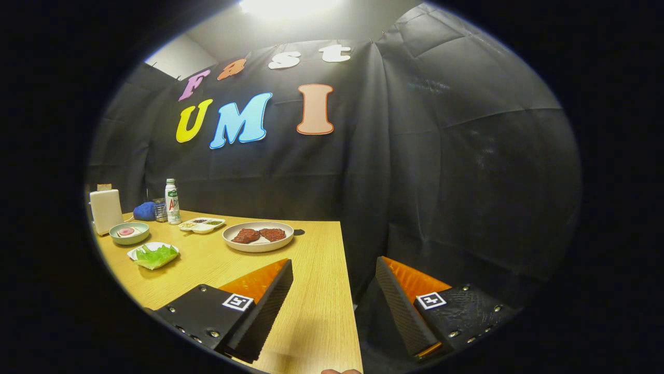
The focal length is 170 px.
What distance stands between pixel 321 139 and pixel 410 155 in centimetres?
34.6

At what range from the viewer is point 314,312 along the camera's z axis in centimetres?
16.0

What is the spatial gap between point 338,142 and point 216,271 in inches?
24.66

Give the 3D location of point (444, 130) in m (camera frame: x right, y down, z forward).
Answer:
(0.374, -0.250, 0.464)

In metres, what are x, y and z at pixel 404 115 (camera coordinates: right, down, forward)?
(0.245, -0.323, 0.517)

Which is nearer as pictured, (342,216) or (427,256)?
(427,256)

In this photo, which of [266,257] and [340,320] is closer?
[340,320]

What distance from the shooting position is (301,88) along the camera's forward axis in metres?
0.622

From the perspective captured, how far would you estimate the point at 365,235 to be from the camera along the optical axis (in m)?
0.658

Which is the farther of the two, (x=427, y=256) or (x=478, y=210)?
(x=427, y=256)

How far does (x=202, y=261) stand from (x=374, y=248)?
2.008 feet

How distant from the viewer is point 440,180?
53.6 centimetres

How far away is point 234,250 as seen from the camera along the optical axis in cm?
33.0

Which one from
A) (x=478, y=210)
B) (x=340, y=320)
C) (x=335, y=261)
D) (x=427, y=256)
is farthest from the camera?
(x=427, y=256)

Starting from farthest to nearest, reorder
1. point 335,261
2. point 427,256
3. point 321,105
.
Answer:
point 321,105 → point 427,256 → point 335,261

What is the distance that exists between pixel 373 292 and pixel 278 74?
4.184 ft

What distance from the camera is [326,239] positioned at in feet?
1.438

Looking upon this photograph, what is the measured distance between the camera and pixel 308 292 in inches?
8.12

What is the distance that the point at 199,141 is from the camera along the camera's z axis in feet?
2.100

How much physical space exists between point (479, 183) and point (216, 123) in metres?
1.206

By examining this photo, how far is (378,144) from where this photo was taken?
0.608 meters

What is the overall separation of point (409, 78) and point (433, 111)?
0.193 meters

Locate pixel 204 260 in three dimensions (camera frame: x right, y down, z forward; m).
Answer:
(-0.277, 0.161, 0.247)
